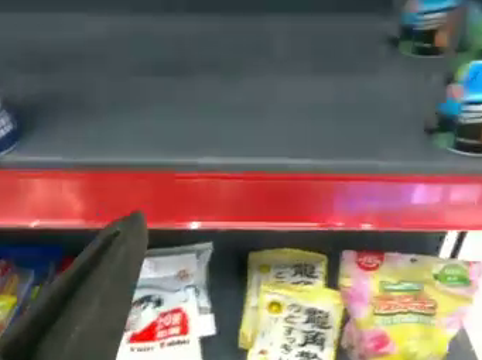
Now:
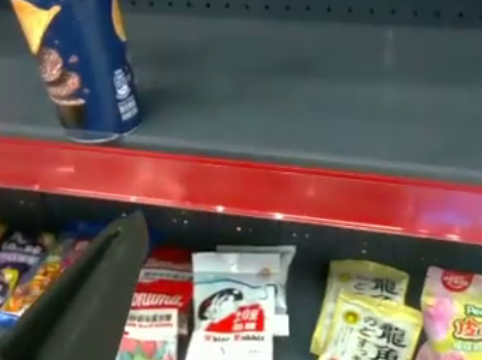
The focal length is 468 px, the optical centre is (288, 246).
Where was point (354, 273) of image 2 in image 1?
[272, 262]
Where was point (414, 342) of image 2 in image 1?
[338, 322]
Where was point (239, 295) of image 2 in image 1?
[159, 301]
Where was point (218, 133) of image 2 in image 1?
[109, 143]
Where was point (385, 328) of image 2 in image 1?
[309, 313]
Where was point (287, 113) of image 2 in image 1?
[181, 115]
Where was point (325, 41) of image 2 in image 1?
[214, 34]
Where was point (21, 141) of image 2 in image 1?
out of view
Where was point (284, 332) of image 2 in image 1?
[210, 331]
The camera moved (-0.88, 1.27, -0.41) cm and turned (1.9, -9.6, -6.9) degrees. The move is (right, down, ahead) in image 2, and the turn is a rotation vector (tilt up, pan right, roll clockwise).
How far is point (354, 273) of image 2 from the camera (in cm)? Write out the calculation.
Match in image 1: (272, 262)
Lens distortion: small
Without the rotation = (272, 262) rotated by (-1.9, 9.6, 6.9) degrees = (348, 280)
Disparity in y = 280 - 273 = 7 px, too small to triangulate
Depth ~ 78.2 cm
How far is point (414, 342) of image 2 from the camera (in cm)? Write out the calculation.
Match in image 1: (338, 322)
Lens distortion: small
Without the rotation = (338, 322) rotated by (-1.9, 9.6, 6.9) degrees = (409, 351)
Disparity in y = 351 - 342 = 9 px, too small to triangulate
Depth ~ 68.4 cm
